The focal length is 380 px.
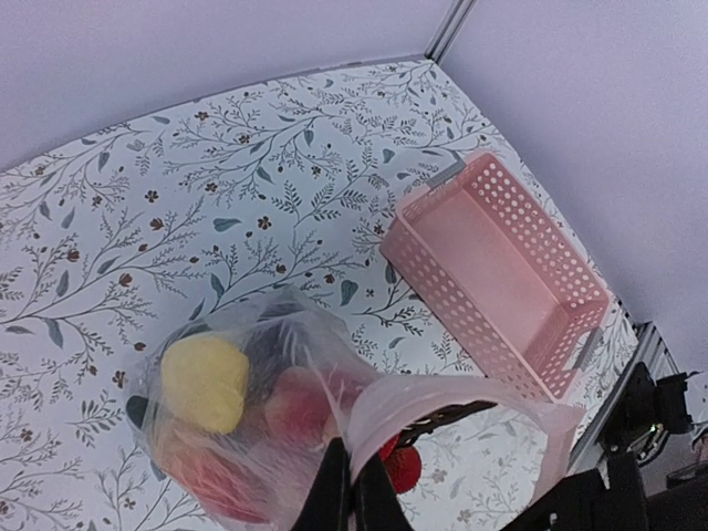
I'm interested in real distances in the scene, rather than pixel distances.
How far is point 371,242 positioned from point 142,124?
0.351 meters

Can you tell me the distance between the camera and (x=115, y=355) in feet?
1.049

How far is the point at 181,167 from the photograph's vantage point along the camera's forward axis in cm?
43.0

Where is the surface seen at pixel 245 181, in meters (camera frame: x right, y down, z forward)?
(-0.130, -0.097, 0.448)

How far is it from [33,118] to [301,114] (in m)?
0.378

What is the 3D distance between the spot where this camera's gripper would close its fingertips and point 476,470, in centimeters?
37.2

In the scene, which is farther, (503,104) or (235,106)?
(503,104)

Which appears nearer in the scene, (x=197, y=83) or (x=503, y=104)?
(x=197, y=83)

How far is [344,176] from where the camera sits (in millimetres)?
497

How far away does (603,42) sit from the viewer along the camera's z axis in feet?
1.507

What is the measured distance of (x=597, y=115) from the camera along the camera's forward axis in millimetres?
533

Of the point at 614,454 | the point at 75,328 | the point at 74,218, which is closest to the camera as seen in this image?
the point at 75,328

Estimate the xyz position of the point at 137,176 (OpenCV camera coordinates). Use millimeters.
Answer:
(-261, -103, 406)

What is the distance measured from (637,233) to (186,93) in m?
0.800

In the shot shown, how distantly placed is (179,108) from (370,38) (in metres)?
0.360

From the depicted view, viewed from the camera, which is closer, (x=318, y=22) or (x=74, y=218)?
(x=74, y=218)

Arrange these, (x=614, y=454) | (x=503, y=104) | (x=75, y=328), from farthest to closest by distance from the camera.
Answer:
(x=503, y=104) > (x=614, y=454) > (x=75, y=328)

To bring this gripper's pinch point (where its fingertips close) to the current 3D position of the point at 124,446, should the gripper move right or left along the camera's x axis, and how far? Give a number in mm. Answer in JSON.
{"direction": "left", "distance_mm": 216}

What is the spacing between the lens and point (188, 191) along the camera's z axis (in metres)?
0.419

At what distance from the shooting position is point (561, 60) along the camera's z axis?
0.539 meters

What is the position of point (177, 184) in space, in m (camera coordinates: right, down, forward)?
(-0.209, -0.093, 0.418)

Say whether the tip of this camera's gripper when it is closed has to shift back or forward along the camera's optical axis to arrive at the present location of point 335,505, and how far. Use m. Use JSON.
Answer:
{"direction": "back", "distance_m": 0.031}

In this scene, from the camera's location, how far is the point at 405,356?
0.414 meters

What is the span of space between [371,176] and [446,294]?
20.4 cm

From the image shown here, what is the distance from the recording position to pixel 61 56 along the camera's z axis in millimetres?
299

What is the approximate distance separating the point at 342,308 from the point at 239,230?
146mm

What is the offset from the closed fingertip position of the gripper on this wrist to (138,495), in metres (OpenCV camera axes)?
(-0.200, 0.170, 0.177)
